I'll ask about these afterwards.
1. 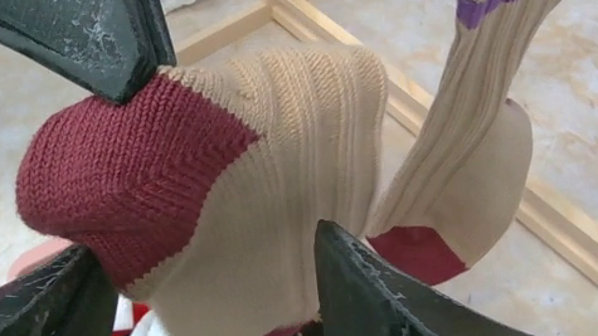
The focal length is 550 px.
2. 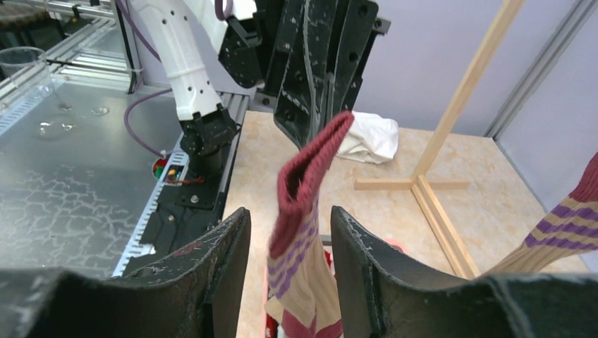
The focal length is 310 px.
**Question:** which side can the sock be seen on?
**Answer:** right

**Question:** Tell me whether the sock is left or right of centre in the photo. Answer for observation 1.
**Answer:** left

